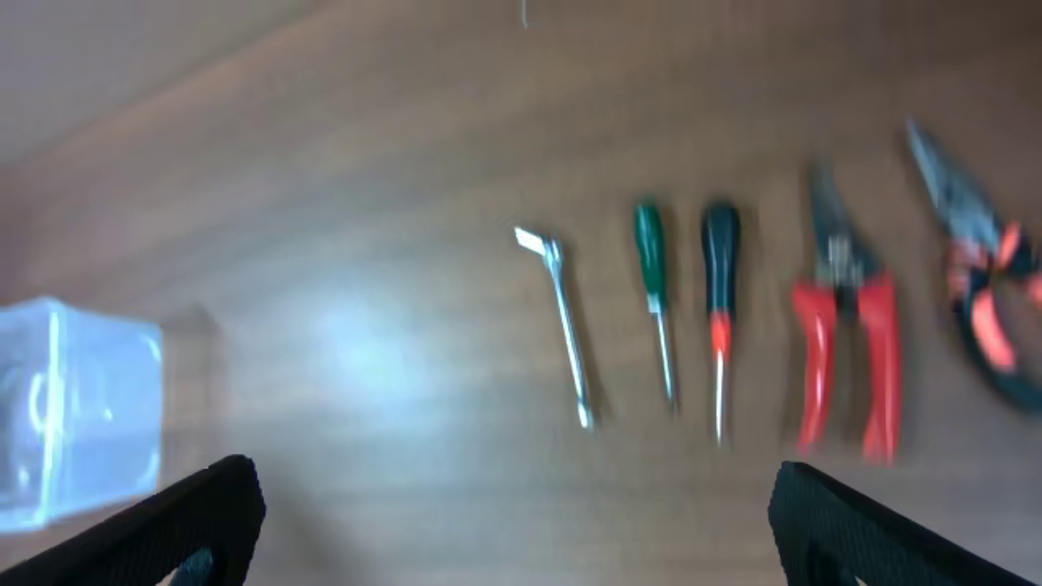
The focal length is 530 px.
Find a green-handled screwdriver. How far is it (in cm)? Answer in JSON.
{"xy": [645, 218], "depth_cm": 34.2}
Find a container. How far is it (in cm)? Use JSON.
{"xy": [82, 357], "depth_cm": 43.8}
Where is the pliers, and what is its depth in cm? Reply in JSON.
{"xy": [849, 292], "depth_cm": 29.8}
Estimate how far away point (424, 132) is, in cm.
44.2
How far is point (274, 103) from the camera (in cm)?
51.6
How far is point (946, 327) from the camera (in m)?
0.288
